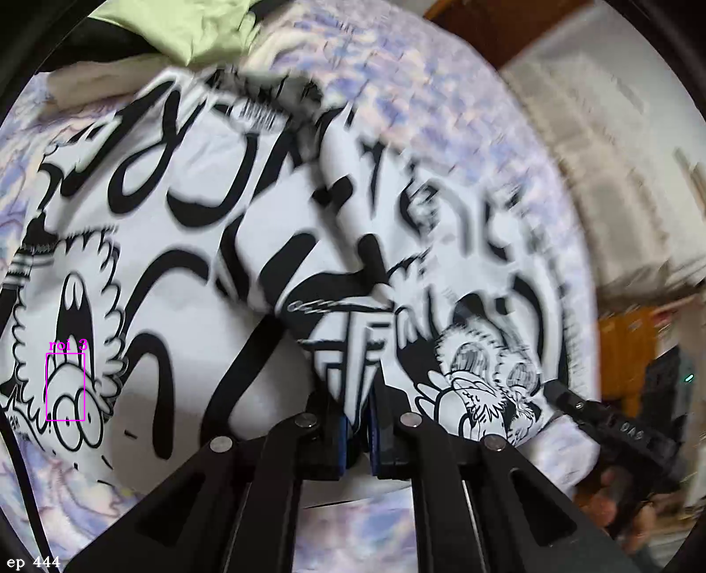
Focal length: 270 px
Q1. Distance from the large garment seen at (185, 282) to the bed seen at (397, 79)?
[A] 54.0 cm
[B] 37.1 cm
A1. [B]

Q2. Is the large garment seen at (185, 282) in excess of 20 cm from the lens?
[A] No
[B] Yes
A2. [A]

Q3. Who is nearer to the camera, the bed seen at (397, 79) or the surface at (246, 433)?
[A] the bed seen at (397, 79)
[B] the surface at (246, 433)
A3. [B]

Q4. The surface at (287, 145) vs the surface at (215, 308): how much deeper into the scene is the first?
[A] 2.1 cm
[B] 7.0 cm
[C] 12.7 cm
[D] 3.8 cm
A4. [D]

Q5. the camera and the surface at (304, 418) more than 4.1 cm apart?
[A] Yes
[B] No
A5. [A]

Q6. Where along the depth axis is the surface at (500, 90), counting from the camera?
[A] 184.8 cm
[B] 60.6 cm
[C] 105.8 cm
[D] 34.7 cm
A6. [B]

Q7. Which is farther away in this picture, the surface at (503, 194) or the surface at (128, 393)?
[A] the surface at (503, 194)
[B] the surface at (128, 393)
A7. [A]

